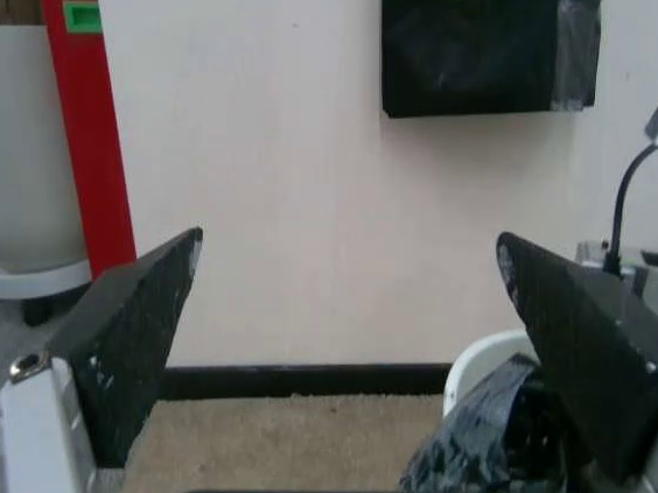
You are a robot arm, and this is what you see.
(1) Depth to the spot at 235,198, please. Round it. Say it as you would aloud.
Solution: Sixty-one centimetres.
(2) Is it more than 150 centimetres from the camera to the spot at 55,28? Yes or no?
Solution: No.
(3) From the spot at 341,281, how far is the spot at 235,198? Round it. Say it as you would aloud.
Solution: Twenty-one centimetres.
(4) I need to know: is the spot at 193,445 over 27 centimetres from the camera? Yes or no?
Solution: Yes.
